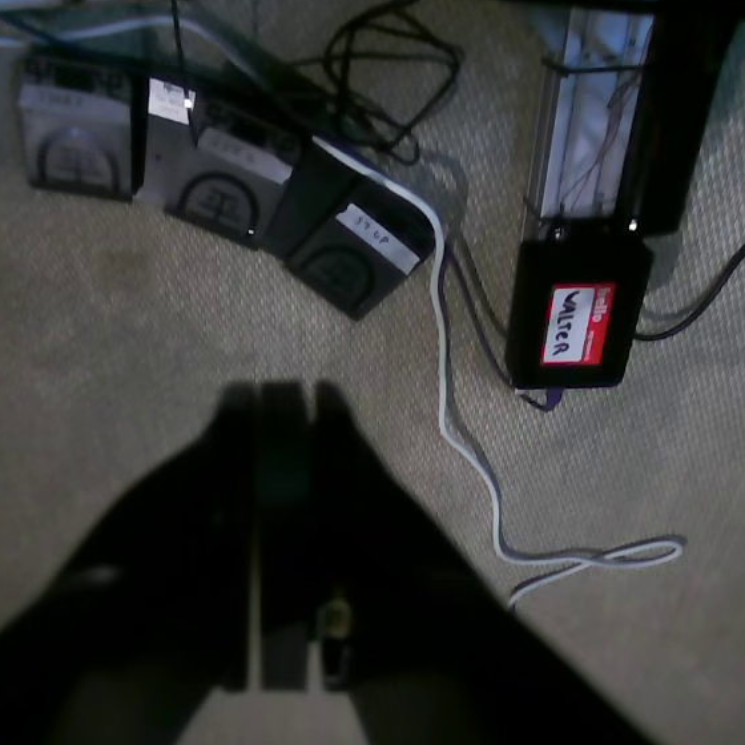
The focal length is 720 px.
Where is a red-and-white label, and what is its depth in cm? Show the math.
Pixel: (578, 317)
Edge pixels: (569, 364), (584, 283)
Size in the image = sqrt((584 - 569)^2 + (364 - 283)^2) = 82 px
Actual size ≈ 7.0 cm
Distance = focal length * actual size / size in the image = 720 * 7.0 / 82 = 61.5 cm
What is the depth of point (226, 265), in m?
0.722
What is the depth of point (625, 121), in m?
0.538
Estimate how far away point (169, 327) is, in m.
0.768
